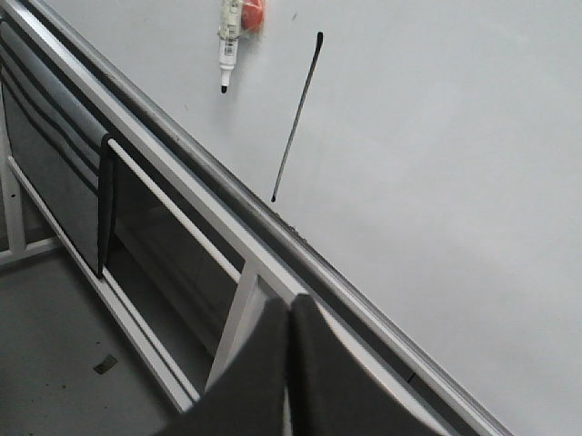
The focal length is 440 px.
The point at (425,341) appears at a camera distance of 33.0 centimetres.
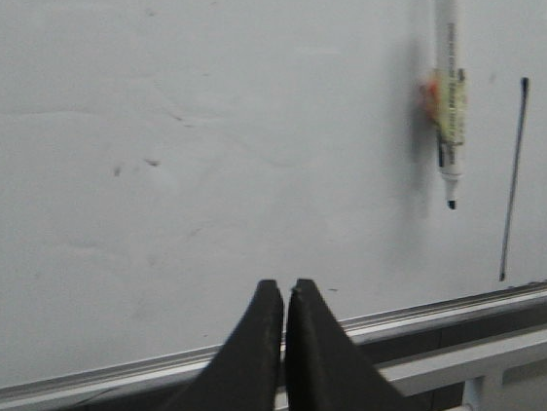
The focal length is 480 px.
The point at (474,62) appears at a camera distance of 29.4 centimetres.
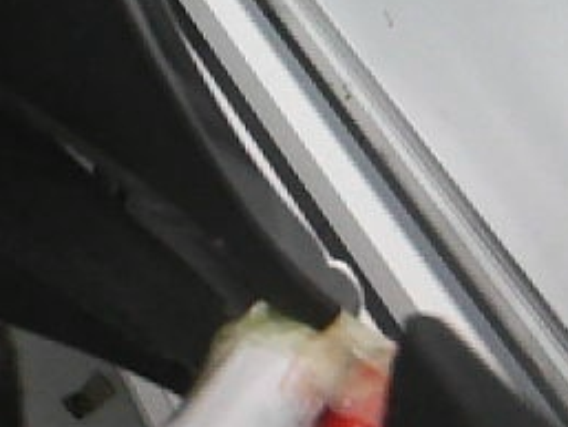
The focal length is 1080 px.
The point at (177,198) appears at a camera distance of 13.1 centimetres.
